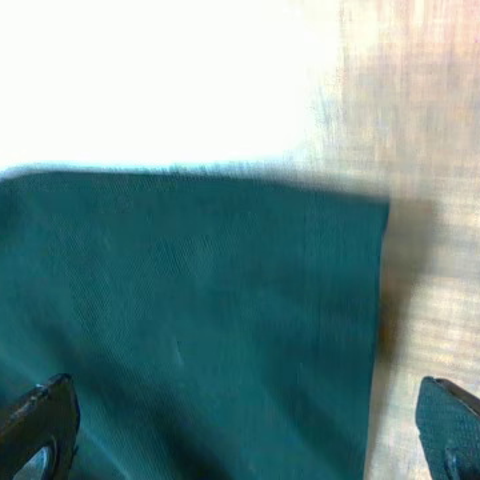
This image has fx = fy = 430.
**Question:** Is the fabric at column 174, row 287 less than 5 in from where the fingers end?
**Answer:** Yep

